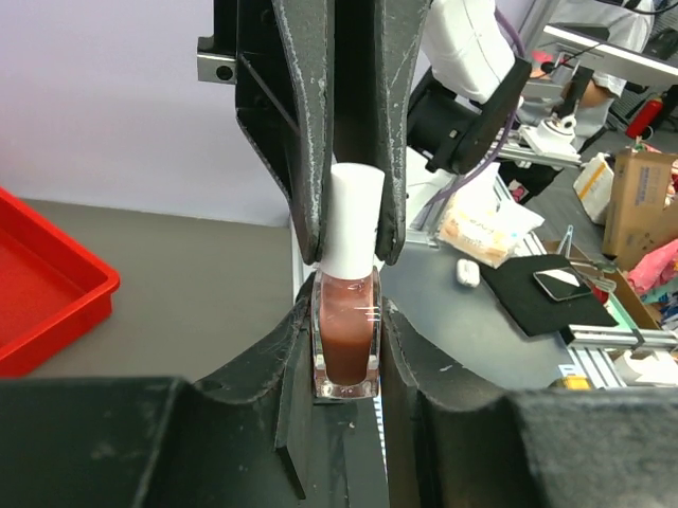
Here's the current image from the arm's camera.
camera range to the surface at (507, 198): 103cm.
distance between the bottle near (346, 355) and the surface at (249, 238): 67cm.
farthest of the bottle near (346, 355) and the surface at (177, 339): The surface at (177, 339).
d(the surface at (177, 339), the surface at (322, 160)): 55cm.
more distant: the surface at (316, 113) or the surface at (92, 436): The surface at (316, 113).
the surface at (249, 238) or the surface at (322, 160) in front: The surface at (322, 160).
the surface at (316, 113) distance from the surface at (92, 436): 9cm.
